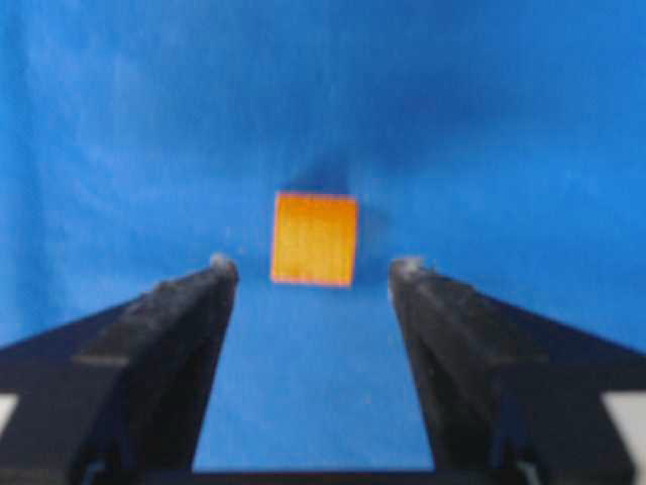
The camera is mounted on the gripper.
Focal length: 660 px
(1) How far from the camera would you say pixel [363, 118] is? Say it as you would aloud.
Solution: Twenty-two centimetres
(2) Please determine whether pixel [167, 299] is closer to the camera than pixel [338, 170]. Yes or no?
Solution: Yes
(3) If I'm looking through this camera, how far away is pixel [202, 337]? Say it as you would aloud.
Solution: Thirteen centimetres
